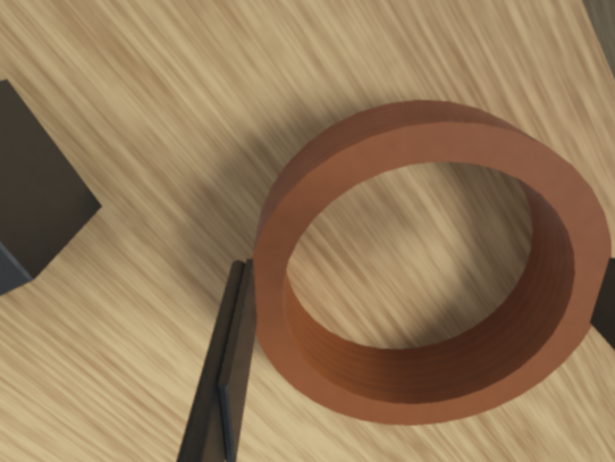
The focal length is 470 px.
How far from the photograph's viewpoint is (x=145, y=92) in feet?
0.398

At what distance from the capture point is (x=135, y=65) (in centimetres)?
11.8

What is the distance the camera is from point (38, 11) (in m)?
0.112

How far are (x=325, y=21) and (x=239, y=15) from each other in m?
0.021

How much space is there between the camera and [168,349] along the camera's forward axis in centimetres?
16.1

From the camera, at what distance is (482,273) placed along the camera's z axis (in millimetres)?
149

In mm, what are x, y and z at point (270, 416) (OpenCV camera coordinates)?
(-14, 69, 176)

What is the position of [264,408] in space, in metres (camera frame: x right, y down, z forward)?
(-0.016, 0.066, 0.174)

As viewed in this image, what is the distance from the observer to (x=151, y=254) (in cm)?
14.4

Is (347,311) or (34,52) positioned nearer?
(34,52)

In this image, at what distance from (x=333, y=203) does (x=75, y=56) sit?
3.10 inches

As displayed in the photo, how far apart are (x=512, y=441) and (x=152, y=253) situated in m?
0.153

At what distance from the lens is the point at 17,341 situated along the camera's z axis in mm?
158

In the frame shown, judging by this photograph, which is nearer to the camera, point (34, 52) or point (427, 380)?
point (34, 52)

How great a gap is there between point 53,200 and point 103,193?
0.019m

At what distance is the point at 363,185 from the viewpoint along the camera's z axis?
0.134 metres

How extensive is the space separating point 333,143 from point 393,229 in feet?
0.133

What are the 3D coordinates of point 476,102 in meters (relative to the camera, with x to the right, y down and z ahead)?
(0.045, -0.034, 0.124)

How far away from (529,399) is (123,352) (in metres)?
0.147

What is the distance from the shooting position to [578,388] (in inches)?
6.78
